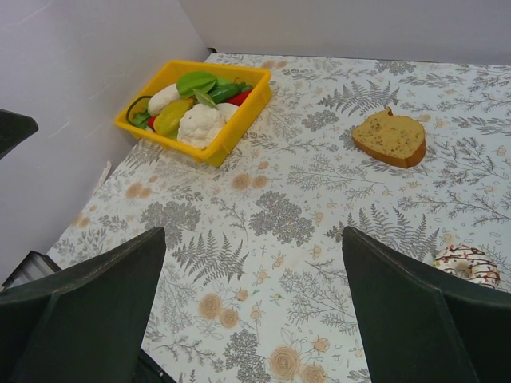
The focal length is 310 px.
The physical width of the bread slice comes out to 0.11 m.
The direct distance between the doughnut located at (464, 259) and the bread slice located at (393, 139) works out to 0.22 m.
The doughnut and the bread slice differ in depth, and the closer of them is the doughnut.
